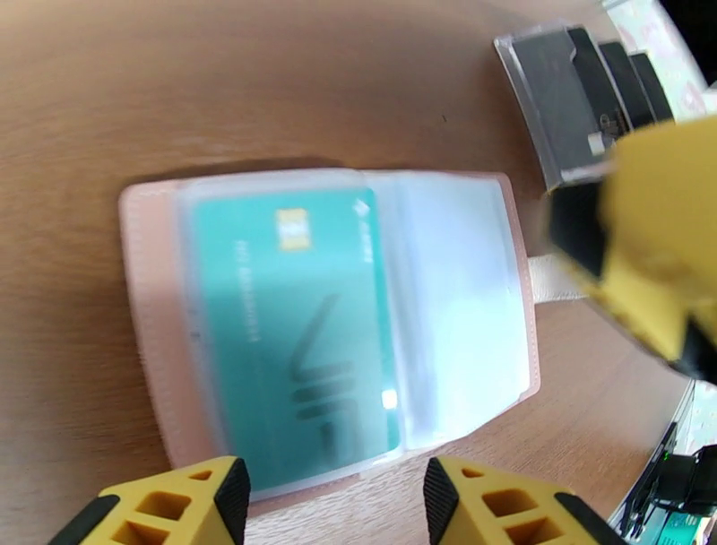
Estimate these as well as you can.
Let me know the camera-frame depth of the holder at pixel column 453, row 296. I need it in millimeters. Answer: about 133 mm
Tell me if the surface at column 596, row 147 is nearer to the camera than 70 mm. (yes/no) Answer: no
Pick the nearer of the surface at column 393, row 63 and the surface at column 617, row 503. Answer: the surface at column 393, row 63
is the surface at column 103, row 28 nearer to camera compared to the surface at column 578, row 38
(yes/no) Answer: yes
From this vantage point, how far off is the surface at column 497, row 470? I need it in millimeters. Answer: about 74 mm
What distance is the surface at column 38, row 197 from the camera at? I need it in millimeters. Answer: about 80 mm
